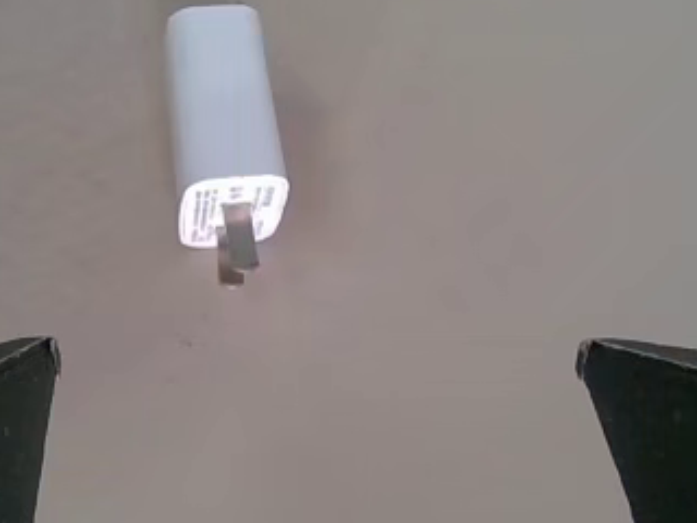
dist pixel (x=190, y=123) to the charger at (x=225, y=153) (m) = 0.012
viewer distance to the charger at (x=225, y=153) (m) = 0.195
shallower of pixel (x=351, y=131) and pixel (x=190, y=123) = pixel (x=190, y=123)
